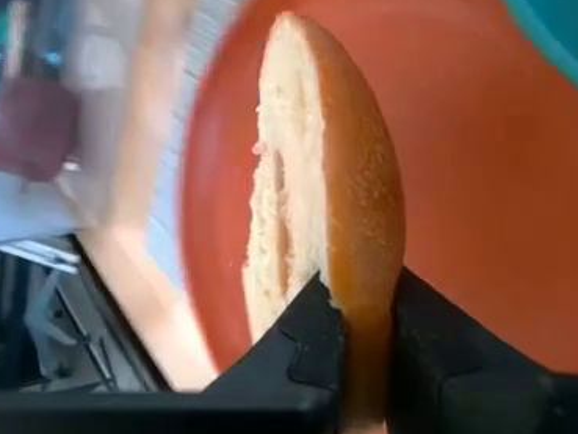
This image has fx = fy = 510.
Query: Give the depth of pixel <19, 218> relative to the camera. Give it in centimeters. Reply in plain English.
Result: Looking through the camera, pixel <19, 218> is about 40.6cm away.
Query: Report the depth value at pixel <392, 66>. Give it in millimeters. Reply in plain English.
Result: The depth of pixel <392, 66> is 182mm.
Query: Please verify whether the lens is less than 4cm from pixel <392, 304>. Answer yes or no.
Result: No.
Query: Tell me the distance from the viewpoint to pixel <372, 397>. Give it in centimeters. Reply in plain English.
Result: The distance between the lens and pixel <372, 397> is 8.0cm.
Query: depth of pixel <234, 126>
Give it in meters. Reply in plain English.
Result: Seen from the camera, pixel <234, 126> lies at a depth of 0.239m.
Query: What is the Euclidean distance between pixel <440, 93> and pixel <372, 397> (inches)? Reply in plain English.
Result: Pixel <440, 93> and pixel <372, 397> are 4.6in apart.
